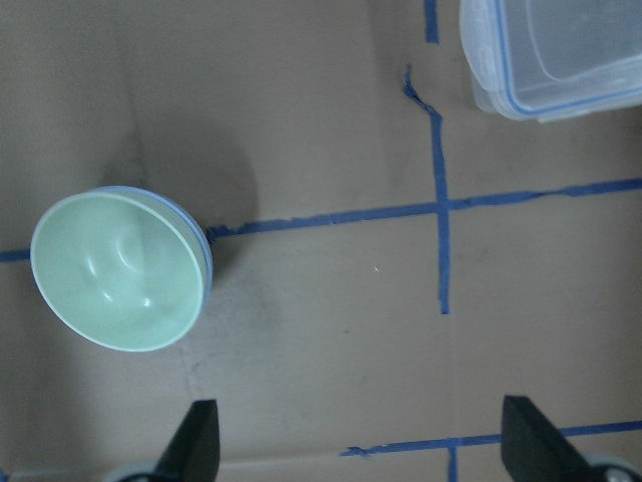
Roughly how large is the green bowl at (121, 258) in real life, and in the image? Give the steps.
True size ~ 13.8 cm
Edge pixels: (32, 269), (212, 269)
Apparent size = 212 - 32 = 180 px
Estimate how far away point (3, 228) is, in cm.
42.0
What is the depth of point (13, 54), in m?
0.382
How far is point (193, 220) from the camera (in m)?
0.374
